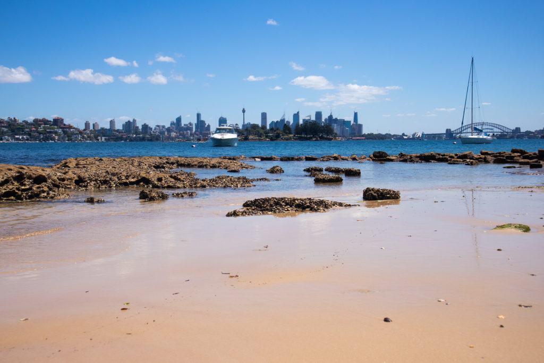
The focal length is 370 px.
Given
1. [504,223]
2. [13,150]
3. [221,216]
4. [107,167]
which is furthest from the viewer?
[13,150]

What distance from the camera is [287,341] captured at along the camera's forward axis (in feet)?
10.1

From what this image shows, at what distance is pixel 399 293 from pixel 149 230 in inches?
208

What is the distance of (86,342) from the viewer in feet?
10.3

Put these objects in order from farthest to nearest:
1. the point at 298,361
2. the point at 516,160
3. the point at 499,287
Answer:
the point at 516,160
the point at 499,287
the point at 298,361

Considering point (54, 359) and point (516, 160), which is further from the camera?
point (516, 160)

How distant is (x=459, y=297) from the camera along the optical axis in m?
3.86

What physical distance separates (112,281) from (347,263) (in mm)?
3071

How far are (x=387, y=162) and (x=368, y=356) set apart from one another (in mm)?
34970

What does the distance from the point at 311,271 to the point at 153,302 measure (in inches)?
78.6

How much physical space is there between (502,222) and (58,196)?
530 inches

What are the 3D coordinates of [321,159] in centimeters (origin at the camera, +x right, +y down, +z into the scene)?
(507, -225, 3784)

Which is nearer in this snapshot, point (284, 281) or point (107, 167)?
point (284, 281)

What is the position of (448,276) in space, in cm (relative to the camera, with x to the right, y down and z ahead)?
(216, 116, 449)

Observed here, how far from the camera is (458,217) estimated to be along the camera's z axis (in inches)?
332

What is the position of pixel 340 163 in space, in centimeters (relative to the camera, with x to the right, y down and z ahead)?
(654, -173, 3519)

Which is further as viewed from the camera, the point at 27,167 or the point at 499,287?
the point at 27,167

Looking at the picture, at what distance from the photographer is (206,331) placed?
326 cm

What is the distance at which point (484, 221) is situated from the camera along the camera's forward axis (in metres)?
7.84

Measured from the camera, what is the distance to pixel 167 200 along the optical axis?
12383mm

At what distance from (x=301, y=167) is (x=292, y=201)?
1978cm

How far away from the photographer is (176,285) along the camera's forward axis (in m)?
4.36

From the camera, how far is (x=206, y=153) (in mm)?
59188
